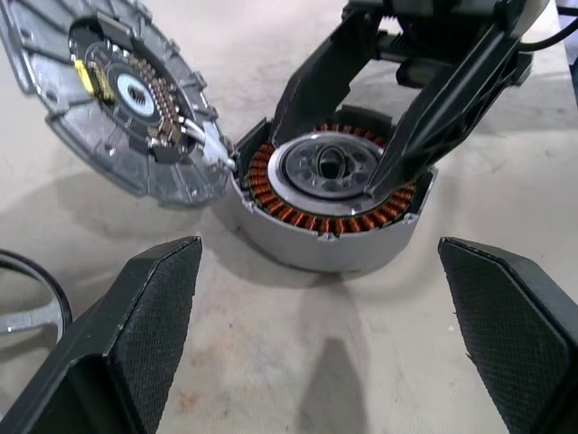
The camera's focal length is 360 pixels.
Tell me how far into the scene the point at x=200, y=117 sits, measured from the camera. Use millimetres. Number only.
145
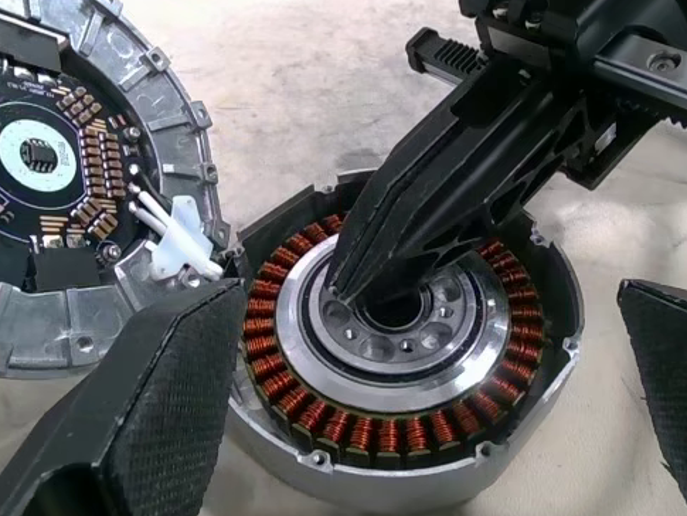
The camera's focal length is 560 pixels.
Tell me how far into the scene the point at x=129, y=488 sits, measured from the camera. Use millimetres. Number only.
63
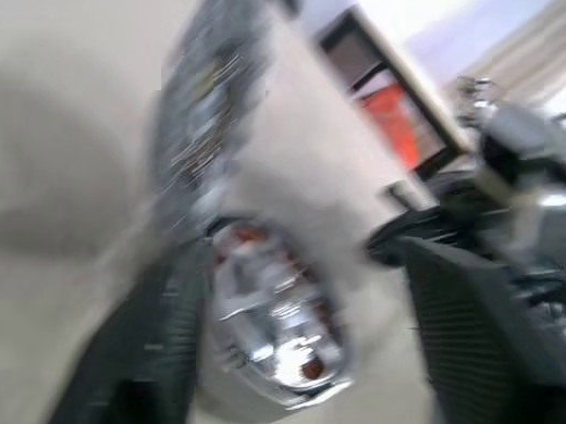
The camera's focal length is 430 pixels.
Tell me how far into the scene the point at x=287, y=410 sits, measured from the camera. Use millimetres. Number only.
172
